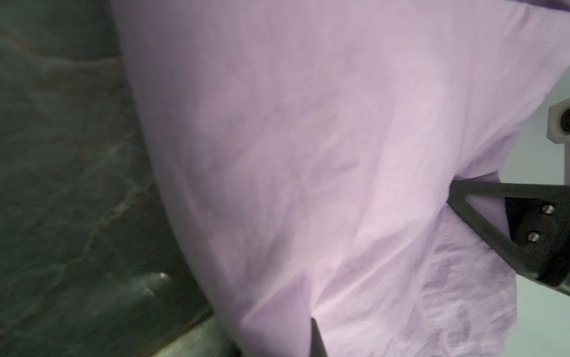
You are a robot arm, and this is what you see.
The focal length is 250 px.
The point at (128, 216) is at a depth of 0.07 meters.
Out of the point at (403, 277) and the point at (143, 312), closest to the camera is the point at (143, 312).
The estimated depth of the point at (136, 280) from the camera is 0.07 meters.
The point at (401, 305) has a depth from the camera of 0.15 meters.
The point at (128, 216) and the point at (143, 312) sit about 0.03 meters from each other.
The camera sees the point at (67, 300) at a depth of 0.06 meters.
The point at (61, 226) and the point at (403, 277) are 0.16 meters apart.
